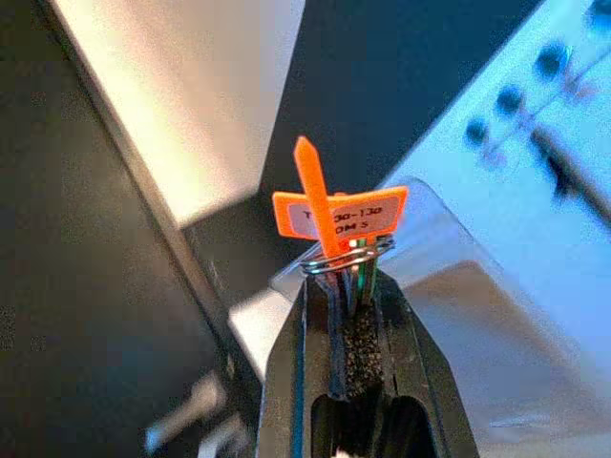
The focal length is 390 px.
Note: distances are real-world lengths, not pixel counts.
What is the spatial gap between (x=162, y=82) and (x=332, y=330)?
0.951m

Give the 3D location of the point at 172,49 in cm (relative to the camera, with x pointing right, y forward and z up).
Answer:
(-32.1, 92.6, 42.2)

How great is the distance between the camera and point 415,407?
0.068 meters

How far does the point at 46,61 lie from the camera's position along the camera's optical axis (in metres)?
0.850

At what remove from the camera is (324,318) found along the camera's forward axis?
0.079 metres

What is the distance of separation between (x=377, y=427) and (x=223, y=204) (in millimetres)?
848

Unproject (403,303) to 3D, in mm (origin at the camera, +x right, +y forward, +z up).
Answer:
(21, 83, -17)

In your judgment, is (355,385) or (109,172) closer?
(355,385)

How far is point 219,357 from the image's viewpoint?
84.2 cm

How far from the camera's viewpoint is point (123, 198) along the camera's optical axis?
2.745ft

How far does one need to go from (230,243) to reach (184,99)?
353mm

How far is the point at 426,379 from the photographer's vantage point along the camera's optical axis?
0.071m

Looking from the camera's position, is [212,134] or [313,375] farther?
[212,134]

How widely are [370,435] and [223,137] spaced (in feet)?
2.890

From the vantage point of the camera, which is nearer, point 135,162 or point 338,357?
point 338,357

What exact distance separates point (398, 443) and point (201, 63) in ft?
3.089

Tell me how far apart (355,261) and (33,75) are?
3.375 ft

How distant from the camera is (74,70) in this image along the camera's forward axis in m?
0.855

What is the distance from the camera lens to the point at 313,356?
0.240ft

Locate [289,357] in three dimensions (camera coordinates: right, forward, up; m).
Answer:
(-0.003, 0.075, -0.026)

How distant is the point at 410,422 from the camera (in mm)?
67
